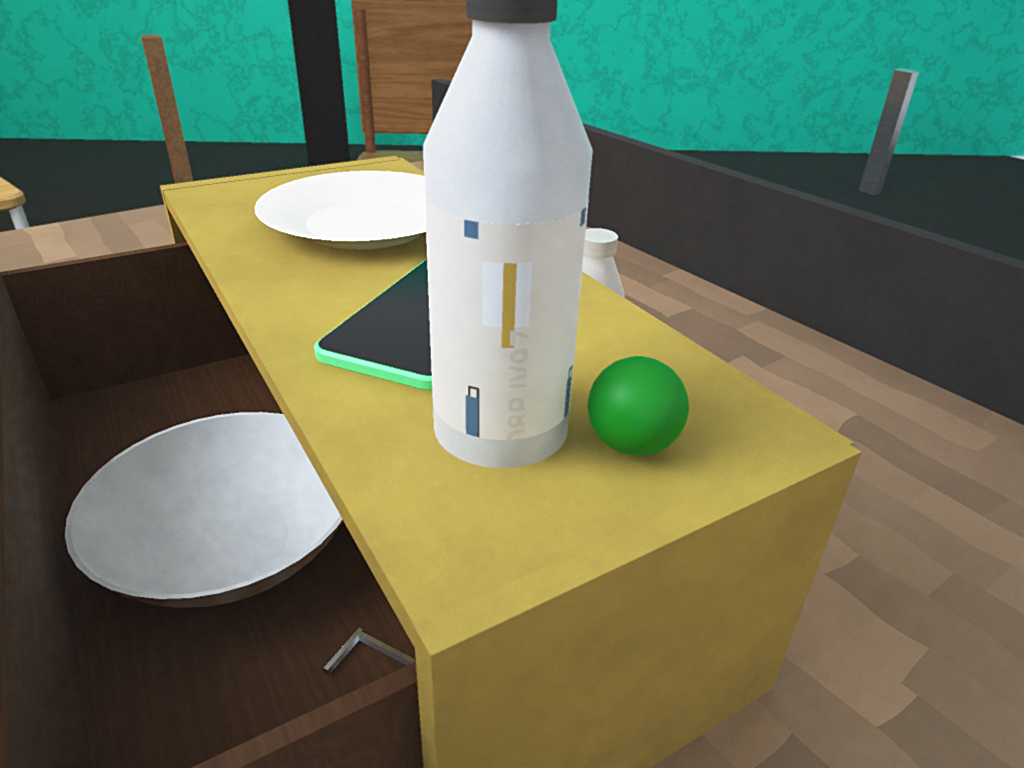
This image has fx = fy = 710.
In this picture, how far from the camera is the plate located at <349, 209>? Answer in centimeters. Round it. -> 55 cm.
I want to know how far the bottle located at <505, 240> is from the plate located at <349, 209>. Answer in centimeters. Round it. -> 34 cm.
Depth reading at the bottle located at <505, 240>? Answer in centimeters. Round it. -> 25 cm.
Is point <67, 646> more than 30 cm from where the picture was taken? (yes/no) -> Yes.
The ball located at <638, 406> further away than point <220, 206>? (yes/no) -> No.
